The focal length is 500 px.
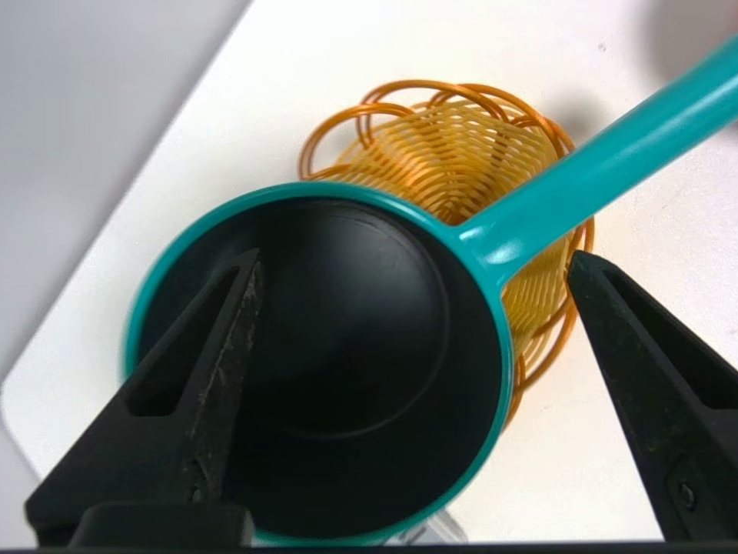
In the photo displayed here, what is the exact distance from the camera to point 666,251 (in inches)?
7.46

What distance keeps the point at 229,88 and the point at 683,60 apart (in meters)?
0.209

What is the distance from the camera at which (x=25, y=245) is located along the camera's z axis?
0.938 feet

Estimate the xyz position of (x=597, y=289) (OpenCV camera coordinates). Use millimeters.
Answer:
(50, 3, 107)

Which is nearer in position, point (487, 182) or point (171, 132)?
point (487, 182)

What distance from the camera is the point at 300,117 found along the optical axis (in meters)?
0.249

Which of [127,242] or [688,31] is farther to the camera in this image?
[127,242]

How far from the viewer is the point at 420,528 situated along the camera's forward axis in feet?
0.751

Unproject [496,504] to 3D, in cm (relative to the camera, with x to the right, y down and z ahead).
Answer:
(5.9, 10.5, 22.7)

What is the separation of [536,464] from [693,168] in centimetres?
13.8

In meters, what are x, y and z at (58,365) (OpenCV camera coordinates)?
(-0.215, 0.062, 0.344)

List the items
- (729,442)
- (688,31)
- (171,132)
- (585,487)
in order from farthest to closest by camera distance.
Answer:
(171,132)
(585,487)
(688,31)
(729,442)

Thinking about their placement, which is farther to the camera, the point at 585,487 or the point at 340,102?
the point at 340,102

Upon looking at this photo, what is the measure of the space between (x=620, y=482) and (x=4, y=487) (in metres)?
0.393

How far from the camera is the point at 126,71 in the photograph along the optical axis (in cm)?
24.1

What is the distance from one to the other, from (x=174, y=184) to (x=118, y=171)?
0.035 meters

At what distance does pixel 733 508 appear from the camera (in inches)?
2.57

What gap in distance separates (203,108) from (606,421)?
0.252 metres

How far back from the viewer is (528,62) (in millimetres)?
203

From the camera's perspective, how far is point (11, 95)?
212 mm

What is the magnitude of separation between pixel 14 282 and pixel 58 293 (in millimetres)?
39

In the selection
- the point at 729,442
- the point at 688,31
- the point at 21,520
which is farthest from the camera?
the point at 21,520

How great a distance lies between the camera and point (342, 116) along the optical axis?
0.641 ft
